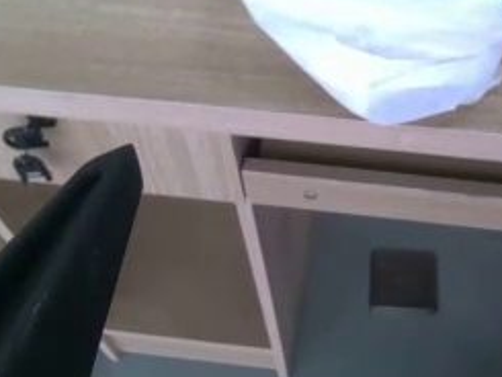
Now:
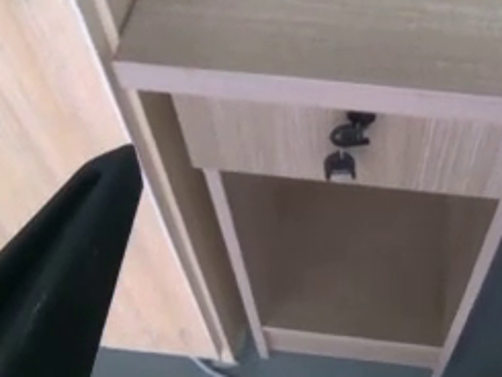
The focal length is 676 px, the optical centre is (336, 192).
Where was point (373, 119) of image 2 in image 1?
[54, 123]
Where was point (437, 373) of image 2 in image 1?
[282, 375]
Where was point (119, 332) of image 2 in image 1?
out of view
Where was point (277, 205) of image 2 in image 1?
hidden
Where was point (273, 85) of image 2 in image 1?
out of view
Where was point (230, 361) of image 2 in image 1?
hidden
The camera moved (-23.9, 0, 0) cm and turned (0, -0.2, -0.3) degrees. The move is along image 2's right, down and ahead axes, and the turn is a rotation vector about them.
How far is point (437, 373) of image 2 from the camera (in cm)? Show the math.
In image 1: (282, 375)
Lens distortion: small
Corrected for the turn = (282, 375) rotated by (0, 0.2, 0.3) degrees = (283, 375)
Disparity in x = 283 - 437 = -154 px
Pixels from centre = 283 - 336 = -53 px
Depth = (focal length × move right - pixels from centre × move ahead) / disparity = (676 × (-23.9) - (-53) × 0) / (-154) = (-16156.4 - 0) / (-154) = -16156.4 / (-154) = 104.9 cm
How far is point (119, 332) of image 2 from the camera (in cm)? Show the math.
In image 1: out of view, so can't triangulate
Estimated depth ≈ 95.6 cm
